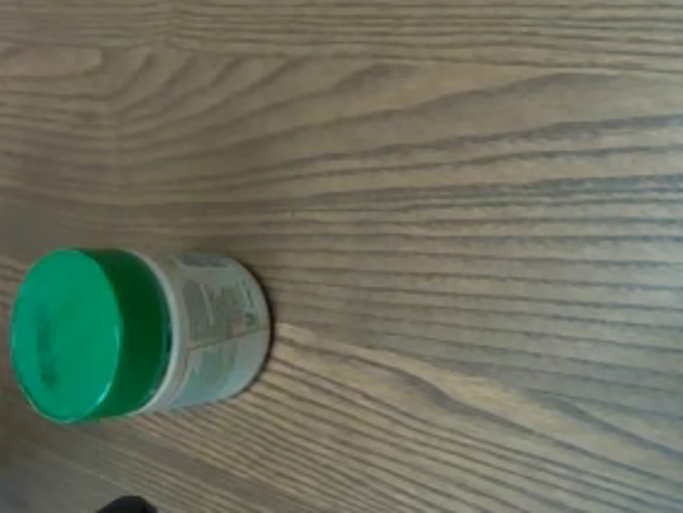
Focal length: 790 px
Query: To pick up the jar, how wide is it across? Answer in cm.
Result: 6.0 cm.
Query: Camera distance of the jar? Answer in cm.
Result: 28.7 cm.
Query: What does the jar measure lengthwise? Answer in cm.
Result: 10.0 cm.
